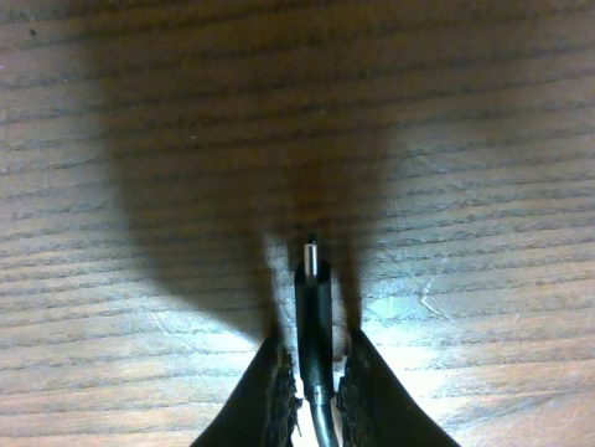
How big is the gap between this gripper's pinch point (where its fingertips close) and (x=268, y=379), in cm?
2.0

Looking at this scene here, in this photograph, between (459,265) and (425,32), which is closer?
(425,32)

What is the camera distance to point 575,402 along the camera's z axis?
111mm

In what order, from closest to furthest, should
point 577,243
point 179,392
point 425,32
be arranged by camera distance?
point 425,32 → point 577,243 → point 179,392

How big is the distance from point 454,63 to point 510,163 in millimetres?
22

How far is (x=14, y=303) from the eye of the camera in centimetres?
8.8

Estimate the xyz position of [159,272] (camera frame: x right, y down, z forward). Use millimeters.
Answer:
(-29, 10, 84)

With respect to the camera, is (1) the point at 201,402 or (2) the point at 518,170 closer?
(2) the point at 518,170

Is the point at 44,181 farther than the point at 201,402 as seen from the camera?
No

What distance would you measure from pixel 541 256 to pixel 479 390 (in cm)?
4.4

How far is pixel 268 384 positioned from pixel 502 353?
0.204 ft

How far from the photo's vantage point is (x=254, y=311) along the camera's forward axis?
9.0cm

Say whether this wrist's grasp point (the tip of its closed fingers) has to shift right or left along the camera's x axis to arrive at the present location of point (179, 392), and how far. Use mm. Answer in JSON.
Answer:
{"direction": "left", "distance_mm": 32}

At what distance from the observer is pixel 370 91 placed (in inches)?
2.62

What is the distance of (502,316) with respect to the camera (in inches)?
3.67

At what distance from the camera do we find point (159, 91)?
2.59 inches

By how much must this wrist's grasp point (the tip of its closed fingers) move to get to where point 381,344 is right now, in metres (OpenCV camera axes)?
(0.019, -0.005, 0.002)

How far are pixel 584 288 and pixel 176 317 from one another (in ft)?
0.304

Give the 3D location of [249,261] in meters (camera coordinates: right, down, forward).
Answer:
(-0.010, 0.008, 0.083)

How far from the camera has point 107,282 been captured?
8.5 cm

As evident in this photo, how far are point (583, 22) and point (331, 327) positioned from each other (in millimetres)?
71

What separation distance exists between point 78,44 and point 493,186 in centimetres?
7.6

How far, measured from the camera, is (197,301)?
3.49 inches

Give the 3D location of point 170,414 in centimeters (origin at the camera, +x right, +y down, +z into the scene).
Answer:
(-3.4, 5.1, 10.8)

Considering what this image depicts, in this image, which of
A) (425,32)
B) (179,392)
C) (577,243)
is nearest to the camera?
(425,32)

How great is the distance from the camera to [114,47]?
0.204ft
